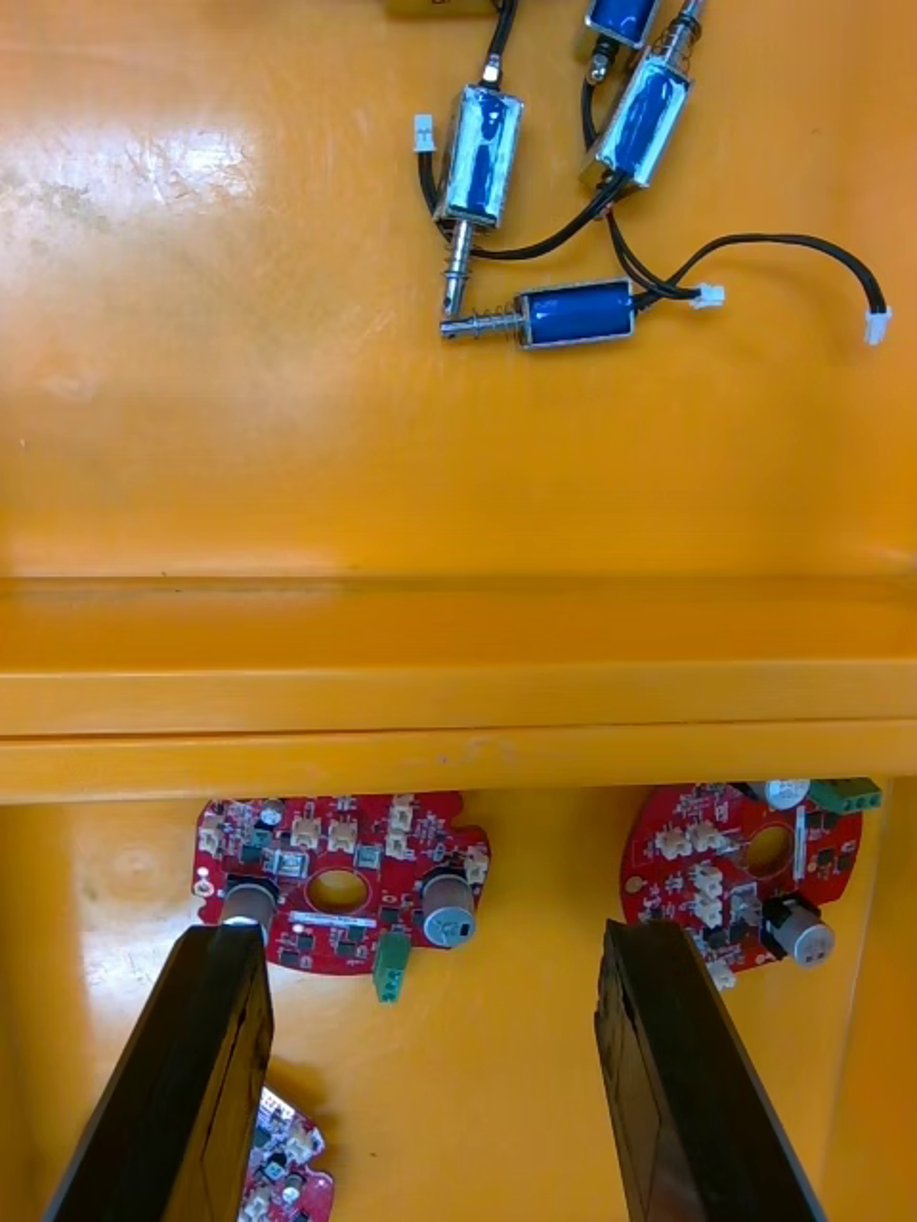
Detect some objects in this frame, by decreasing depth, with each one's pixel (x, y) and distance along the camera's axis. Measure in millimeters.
red circuit board: [281, 1184], 260 mm
red circuit board: [681, 833], 236 mm
red circuit board: [392, 842], 232 mm
yellow plastic bin: [262, 531], 217 mm
blue solenoid: [593, 312], 199 mm
blue solenoid: [482, 142], 185 mm
blue solenoid: [648, 109], 184 mm

